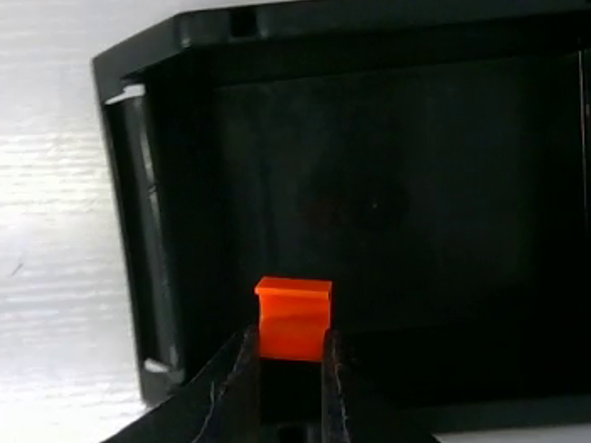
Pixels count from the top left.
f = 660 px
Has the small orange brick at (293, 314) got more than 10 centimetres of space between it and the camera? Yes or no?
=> yes
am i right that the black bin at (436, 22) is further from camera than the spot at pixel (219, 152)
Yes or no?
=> no
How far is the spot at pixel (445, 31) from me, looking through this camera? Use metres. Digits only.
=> 0.183
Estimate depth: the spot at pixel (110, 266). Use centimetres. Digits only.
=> 25.6
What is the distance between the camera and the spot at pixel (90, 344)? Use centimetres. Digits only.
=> 26.1
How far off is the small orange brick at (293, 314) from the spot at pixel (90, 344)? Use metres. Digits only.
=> 0.147
